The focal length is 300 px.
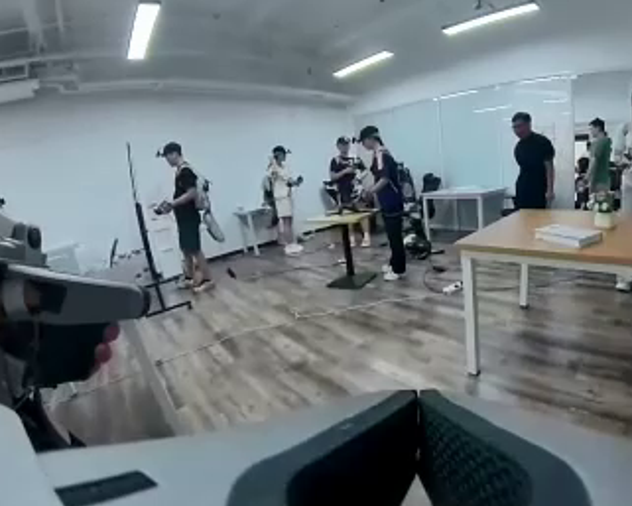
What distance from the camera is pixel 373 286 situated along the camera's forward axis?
2.976 meters

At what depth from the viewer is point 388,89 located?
5.291m

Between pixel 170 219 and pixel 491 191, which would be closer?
pixel 491 191

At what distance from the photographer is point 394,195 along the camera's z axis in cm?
283.4

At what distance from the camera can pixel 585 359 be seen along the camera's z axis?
1.136 meters

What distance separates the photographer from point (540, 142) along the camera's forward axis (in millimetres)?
2179

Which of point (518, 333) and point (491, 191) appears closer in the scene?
point (518, 333)

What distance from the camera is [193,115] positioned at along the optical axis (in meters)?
4.790

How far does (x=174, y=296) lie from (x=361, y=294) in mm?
2419

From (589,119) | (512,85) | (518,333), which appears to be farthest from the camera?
(512,85)

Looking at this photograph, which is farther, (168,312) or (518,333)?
(168,312)

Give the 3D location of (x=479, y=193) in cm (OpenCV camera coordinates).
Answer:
(205.4, -78.0, 336.6)

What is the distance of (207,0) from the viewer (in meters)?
3.501

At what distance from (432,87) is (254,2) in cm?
314.0

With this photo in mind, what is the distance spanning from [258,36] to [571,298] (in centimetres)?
581.4

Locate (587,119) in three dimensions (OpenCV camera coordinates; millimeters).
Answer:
(3587, -1934, 2716)

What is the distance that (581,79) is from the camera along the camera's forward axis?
8.481 ft

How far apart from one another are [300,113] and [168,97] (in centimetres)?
246.6

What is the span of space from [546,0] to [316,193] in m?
5.269

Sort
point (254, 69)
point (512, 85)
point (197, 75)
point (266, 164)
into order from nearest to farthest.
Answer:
point (512, 85)
point (197, 75)
point (254, 69)
point (266, 164)

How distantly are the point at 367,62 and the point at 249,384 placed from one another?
4.524 m

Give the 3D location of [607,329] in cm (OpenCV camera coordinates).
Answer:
(180.0, 53.5, 126.0)

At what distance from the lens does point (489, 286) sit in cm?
233.7
